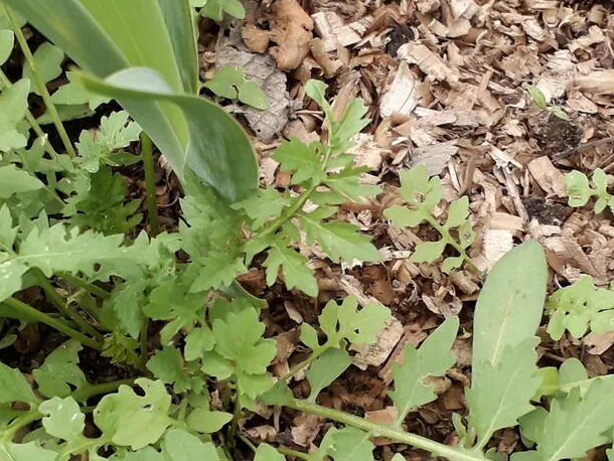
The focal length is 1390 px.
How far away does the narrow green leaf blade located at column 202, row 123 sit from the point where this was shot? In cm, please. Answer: 29.9 cm
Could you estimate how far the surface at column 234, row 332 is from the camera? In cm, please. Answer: 33.8 cm
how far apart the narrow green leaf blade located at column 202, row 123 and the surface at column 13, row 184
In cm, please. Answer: 8.8 cm
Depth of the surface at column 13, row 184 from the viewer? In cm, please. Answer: 36.6 cm
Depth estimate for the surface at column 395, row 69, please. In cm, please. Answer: 41.9 cm
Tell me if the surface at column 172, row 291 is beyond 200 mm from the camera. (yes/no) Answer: yes
